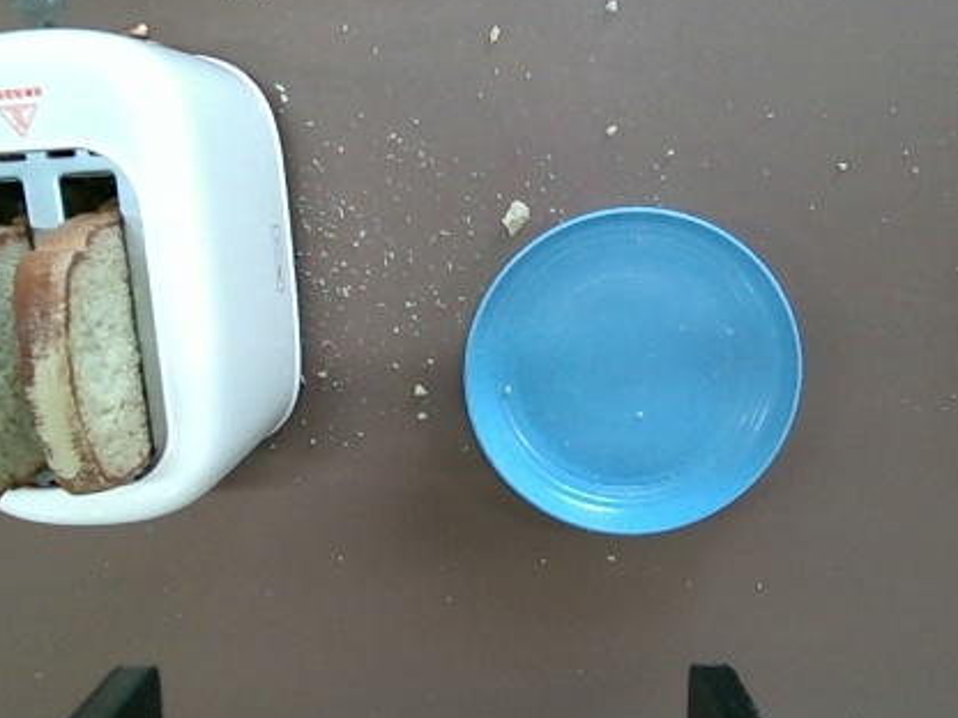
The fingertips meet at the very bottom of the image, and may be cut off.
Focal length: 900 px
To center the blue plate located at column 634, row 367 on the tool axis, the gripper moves 0.100m right and 0.018m up.
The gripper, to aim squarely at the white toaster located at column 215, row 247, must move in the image up.
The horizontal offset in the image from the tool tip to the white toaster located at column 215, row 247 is 0.112m left.
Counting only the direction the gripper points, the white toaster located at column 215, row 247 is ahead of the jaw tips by 0.249m.
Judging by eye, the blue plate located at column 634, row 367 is 0.541m from the camera.
